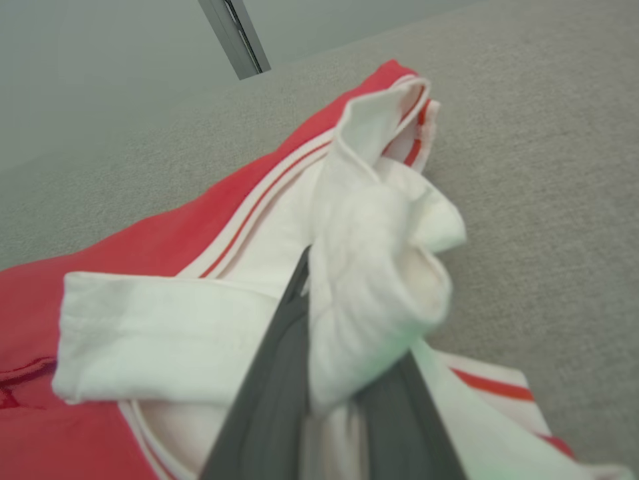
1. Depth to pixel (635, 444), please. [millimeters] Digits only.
79
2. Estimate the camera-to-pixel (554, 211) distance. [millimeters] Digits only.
125
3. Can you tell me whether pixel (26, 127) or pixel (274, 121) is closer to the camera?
pixel (274, 121)
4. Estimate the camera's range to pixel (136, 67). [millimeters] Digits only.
586
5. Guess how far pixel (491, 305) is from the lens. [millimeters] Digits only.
112
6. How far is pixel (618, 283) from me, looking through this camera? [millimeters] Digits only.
102
